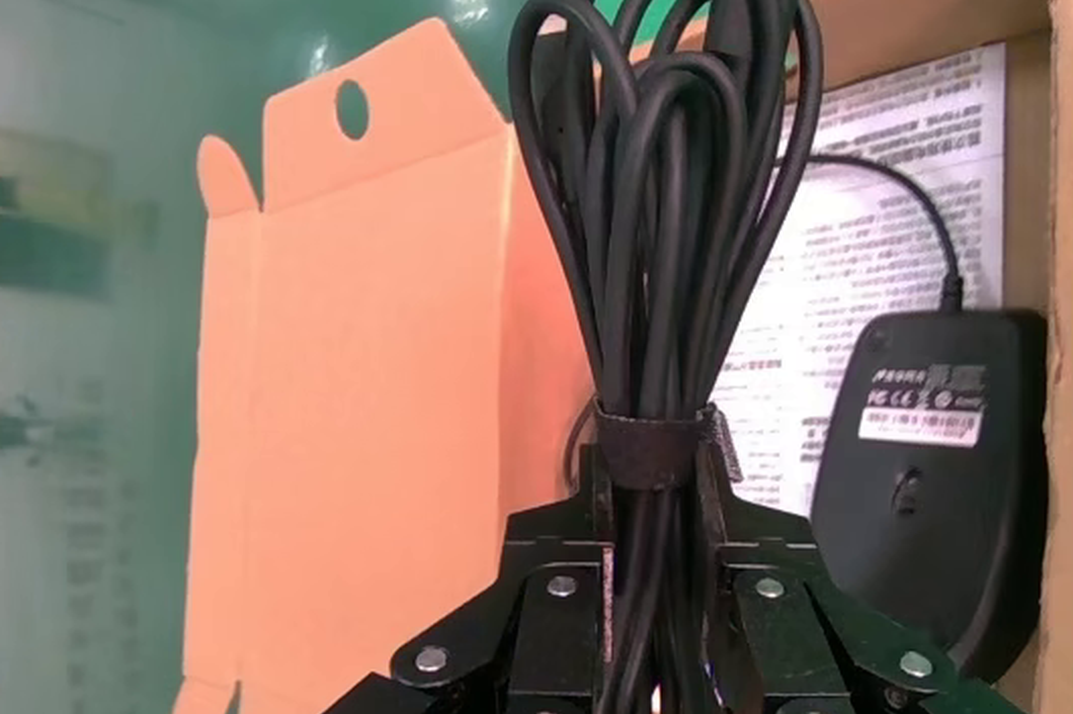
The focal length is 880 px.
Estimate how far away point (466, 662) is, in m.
0.109
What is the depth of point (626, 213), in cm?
13.5
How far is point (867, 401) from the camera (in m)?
0.239
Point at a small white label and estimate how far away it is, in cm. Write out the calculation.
Location: (932, 427)
Edges: (861, 424), (979, 429)
Span in pixels = √((979 − 861)² + (429 − 424)²) = 118 px
True span ≈ 3.1 cm
Distance from the camera = focal length × true span / span in pixels = 880 × 3.1 / 118 = 23.1 cm
